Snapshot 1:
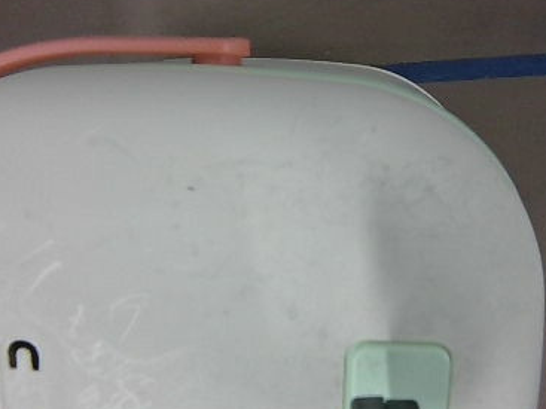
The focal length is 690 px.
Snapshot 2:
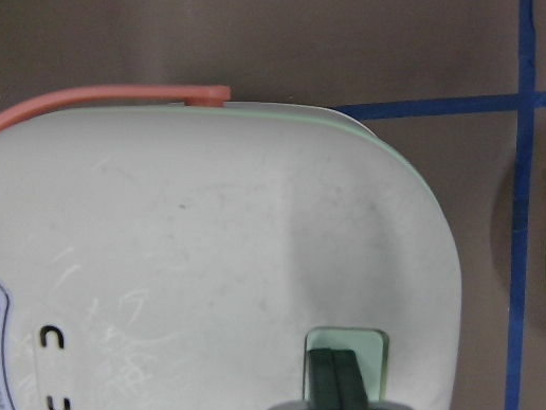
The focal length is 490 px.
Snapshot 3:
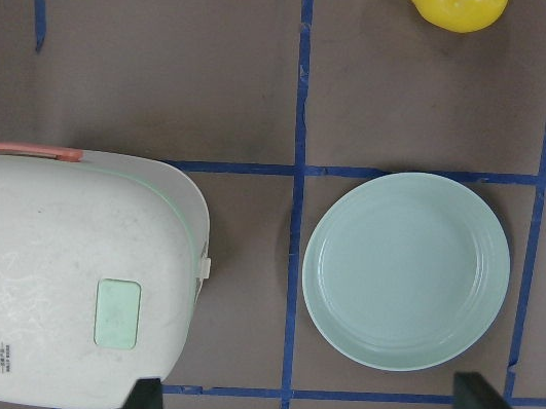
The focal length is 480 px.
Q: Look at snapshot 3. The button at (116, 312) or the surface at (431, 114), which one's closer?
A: the button at (116, 312)
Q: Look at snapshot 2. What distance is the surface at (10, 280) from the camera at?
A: approximately 6.3 inches
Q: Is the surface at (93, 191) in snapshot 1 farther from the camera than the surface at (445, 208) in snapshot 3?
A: no
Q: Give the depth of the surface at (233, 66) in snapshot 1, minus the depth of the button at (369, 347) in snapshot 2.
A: 1.5 inches
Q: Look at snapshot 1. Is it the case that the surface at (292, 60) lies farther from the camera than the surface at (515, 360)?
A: yes
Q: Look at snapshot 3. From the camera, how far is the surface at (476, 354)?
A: approximately 20.0 inches
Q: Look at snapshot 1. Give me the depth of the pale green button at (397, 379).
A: approximately 6.6 inches
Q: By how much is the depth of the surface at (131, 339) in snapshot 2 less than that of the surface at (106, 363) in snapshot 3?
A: 5.8 inches
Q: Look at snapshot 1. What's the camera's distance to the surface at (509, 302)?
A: approximately 6.5 inches
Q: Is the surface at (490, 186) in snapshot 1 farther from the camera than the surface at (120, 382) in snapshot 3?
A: no
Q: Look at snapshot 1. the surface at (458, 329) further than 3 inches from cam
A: yes
